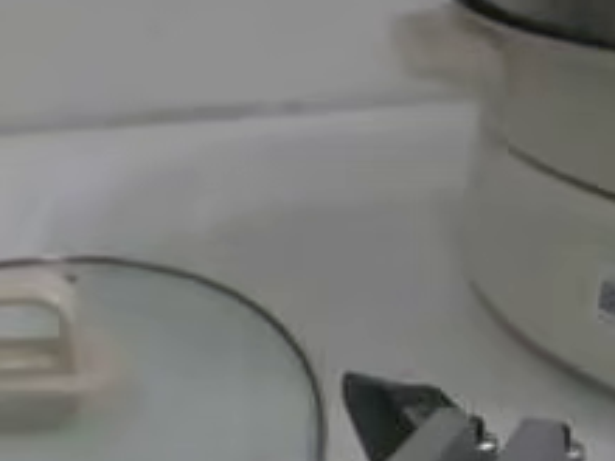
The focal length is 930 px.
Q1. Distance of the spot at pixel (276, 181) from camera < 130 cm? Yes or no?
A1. yes

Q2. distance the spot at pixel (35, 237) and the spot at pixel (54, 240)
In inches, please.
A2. around 0.5 in

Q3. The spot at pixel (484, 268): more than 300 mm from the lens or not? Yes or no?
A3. yes

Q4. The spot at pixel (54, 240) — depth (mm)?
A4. around 554 mm

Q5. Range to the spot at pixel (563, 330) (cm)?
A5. around 40.8 cm

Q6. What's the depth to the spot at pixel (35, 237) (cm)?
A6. around 55.4 cm

